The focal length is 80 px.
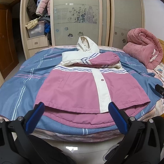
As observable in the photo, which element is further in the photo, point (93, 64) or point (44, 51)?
point (44, 51)

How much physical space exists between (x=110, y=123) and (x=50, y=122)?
0.743 ft

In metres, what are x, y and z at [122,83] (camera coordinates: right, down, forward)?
(0.220, 0.010, 0.377)

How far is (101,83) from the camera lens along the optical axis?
0.379 meters

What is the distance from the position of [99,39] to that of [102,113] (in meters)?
1.205

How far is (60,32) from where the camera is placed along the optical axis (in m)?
0.996

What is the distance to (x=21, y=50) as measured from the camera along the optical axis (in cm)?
240.4

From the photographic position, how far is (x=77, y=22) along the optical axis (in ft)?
3.040

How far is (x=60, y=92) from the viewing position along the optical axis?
295 millimetres

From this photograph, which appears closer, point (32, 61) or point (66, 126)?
point (66, 126)

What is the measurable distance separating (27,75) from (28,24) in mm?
1157

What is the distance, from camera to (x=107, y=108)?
0.281 metres

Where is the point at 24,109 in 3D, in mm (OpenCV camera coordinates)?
(-238, 120, 244)

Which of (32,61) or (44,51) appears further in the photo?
(44,51)

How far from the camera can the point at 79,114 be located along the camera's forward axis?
0.264m

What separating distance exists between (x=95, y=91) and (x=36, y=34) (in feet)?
4.489

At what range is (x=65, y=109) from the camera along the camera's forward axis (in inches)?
9.71
